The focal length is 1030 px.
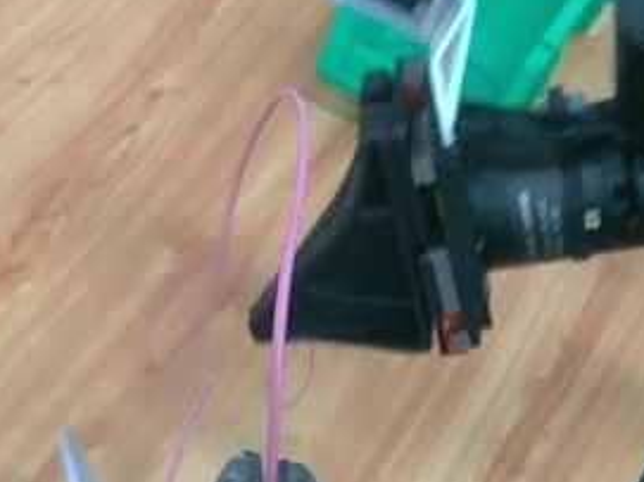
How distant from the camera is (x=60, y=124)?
0.64 meters

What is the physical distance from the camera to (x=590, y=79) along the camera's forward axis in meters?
0.68

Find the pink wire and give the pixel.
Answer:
(281, 314)

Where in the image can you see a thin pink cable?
[291,229]

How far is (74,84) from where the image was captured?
2.158 feet

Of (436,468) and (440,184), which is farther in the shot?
(436,468)

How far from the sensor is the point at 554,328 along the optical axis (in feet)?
1.97

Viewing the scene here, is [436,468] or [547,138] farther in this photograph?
[436,468]

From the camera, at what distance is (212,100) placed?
65.8 centimetres

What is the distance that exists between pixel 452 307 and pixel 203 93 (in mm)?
320

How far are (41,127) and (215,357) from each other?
188 millimetres

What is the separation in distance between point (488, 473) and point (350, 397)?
3.41 inches

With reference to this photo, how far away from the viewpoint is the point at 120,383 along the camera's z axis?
568 millimetres

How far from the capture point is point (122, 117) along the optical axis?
649 mm

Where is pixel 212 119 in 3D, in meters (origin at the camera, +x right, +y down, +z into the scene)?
(-0.069, -0.074, 0.652)

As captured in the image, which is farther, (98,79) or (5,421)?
(98,79)

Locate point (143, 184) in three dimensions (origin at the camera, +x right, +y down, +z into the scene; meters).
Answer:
(-0.109, -0.034, 0.628)

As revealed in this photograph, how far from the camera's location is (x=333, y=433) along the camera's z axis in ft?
1.85

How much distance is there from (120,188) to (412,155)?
0.996 feet
